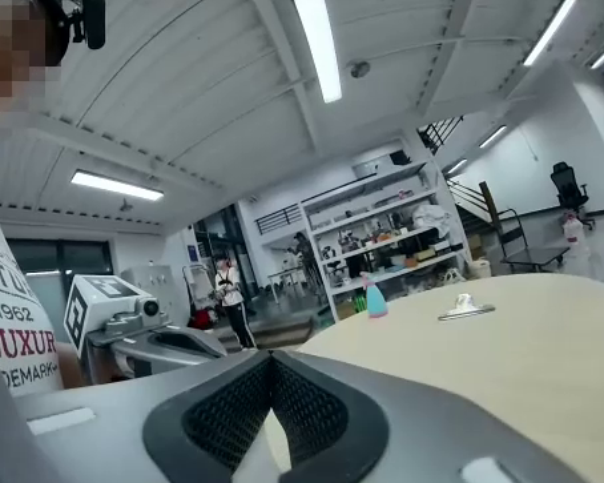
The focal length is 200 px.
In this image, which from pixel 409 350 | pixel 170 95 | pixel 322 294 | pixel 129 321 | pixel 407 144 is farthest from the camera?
pixel 322 294

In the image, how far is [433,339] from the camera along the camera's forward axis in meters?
0.493

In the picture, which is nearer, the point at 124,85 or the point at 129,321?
the point at 129,321

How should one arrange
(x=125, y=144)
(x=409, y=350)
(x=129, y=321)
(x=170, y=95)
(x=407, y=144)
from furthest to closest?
(x=407, y=144) > (x=125, y=144) > (x=170, y=95) > (x=409, y=350) > (x=129, y=321)

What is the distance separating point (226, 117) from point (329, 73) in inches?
47.35

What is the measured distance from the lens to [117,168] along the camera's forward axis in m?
1.822

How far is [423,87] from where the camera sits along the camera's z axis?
7.870 ft

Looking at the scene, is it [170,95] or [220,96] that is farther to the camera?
[220,96]

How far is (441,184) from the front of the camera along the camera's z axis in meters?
2.599

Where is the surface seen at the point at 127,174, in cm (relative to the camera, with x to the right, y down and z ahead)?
(-230.6, -92.3, 202.4)

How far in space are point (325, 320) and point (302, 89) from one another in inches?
122.84

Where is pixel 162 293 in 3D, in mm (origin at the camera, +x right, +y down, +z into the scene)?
(-2484, 946, 3037)

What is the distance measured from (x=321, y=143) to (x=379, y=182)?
117.0 centimetres

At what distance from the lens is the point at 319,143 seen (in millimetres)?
2952

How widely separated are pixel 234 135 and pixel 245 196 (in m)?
1.380

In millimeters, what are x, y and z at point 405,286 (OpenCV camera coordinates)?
(1574, 673, 2912)

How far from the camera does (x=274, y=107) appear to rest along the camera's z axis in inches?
82.89

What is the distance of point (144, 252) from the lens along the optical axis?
3303 millimetres

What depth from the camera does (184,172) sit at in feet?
8.398

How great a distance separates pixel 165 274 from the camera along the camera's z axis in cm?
323.3

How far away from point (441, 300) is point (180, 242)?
5.046m

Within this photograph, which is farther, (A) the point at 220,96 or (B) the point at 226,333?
(B) the point at 226,333

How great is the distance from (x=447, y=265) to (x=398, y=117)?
2448mm
